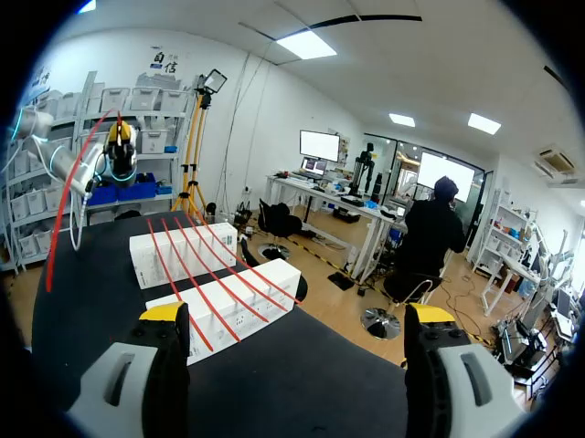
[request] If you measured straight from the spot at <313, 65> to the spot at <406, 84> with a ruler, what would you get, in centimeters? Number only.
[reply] 148.2
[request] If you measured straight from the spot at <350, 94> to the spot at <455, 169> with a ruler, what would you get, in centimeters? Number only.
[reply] 288.8
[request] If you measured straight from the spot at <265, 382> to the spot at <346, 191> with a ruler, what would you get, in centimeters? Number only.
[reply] 206.1
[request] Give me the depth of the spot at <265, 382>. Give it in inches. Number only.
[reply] 8.8
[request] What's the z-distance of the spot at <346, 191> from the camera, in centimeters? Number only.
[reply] 209.5
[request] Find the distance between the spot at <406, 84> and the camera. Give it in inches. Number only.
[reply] 78.4
